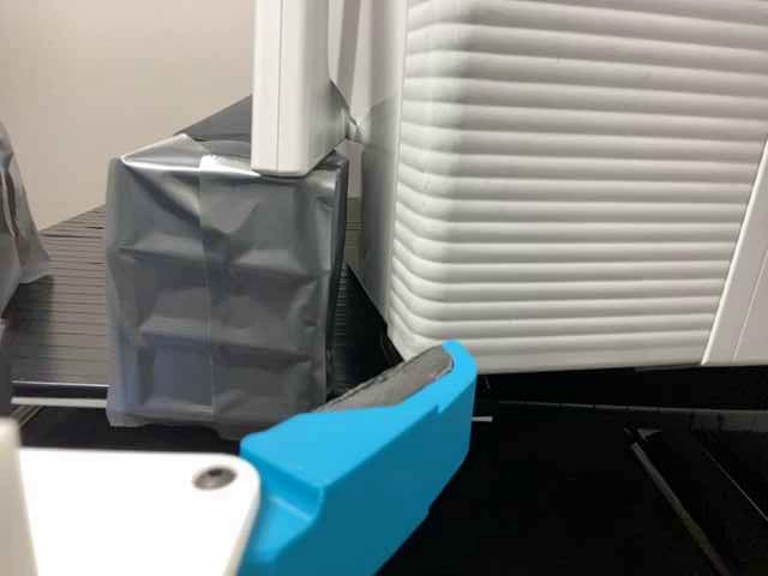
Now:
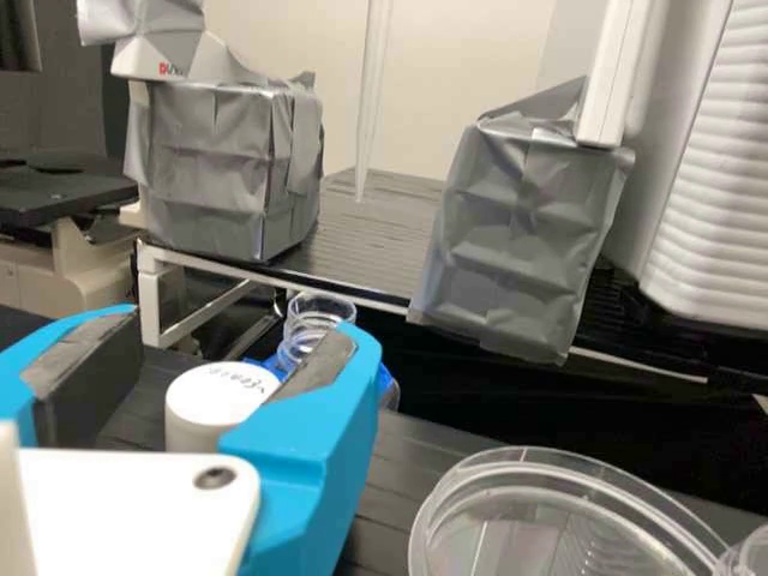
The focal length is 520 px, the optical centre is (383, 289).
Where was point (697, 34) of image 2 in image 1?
[391, 16]
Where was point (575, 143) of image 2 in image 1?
[255, 172]
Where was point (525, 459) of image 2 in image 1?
out of view
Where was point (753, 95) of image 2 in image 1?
[442, 92]
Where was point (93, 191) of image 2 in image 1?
out of view
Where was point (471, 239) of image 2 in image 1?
[160, 310]
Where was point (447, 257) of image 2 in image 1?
[136, 339]
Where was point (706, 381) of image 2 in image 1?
[491, 419]
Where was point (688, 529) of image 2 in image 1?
out of view
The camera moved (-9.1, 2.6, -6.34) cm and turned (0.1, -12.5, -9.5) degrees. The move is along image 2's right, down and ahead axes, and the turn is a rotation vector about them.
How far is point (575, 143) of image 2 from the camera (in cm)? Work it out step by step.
Match in image 1: (255, 172)
Lens distortion: small
Without the rotation = (255, 172) rotated by (-0.1, 12.5, 9.5) degrees = (391, 166)
Parallax in x = 391 - 575 = -184 px
Pixels from centre = 391 - 383 = 8 px
Depth = (focal length × move right - pixels from centre × move ahead) / parallax = (520 × (-9.1) - 8 × (-6.34)) / (-184) = (-4732 - (-50.72)) / (-184) = -4681.28 / (-184) = 25.4 cm
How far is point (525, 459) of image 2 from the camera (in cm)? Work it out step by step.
Match in image 1: out of view, so can't triangulate
Estimated depth ≈ 18.0 cm
